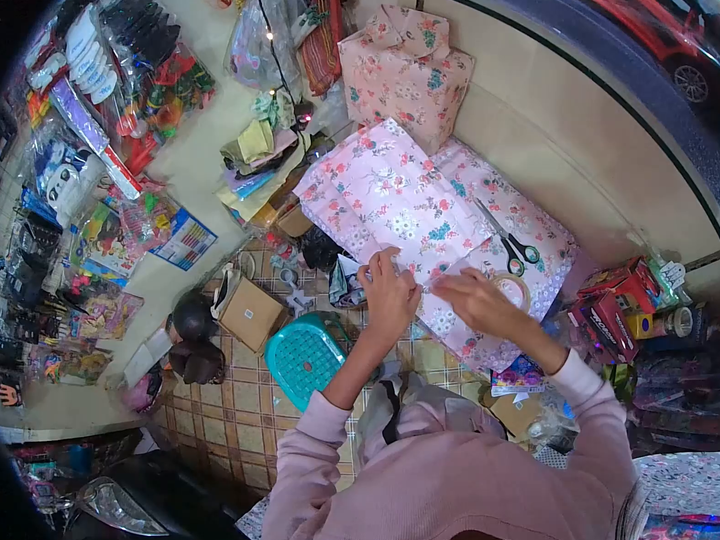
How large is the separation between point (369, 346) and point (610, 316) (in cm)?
40.6

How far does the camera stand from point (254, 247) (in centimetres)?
162.4

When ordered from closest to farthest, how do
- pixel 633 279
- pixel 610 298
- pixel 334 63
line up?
1. pixel 633 279
2. pixel 610 298
3. pixel 334 63

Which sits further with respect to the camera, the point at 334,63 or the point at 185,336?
the point at 185,336

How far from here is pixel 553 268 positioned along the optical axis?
1.464 ft

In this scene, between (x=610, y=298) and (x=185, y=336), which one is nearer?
(x=610, y=298)

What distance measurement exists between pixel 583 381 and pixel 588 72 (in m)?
0.41

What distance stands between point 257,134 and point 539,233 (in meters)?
0.95

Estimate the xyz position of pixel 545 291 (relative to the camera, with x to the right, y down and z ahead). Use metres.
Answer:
(0.344, 0.041, 0.441)

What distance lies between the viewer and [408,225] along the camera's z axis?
0.46m

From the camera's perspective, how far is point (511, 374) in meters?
0.72

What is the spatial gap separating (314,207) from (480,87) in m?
0.38

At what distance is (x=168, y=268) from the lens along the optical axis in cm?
117.0

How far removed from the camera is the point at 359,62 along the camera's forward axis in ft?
1.24

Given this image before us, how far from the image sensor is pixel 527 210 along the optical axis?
0.47 meters

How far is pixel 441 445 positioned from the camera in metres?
0.28

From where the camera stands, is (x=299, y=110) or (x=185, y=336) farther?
(x=185, y=336)

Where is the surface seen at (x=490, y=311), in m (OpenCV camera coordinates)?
(0.180, 0.059, 0.360)

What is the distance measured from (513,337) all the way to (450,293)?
0.12m

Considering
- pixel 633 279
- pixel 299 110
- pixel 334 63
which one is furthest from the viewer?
pixel 299 110

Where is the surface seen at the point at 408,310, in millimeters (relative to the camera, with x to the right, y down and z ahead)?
(72, 61, 413)

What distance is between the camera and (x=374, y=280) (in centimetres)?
42.1

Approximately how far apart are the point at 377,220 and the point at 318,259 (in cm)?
81.1
